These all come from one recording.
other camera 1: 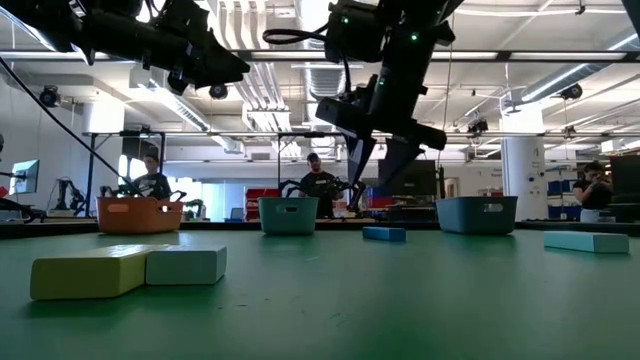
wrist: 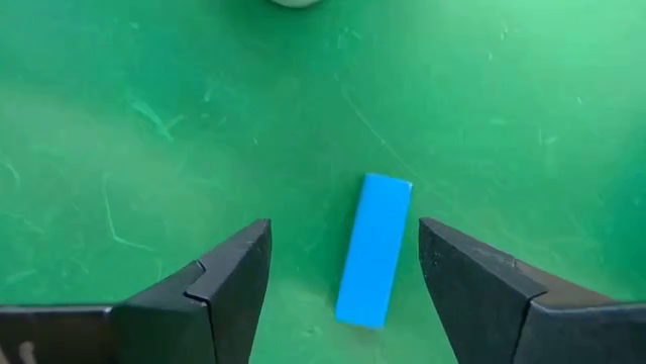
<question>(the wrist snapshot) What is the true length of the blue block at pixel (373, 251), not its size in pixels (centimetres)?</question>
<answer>7.5</answer>
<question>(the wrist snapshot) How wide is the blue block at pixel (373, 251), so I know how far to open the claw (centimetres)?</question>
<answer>2.5</answer>
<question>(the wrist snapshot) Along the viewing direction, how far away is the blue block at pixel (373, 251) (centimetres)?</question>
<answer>16.4</answer>
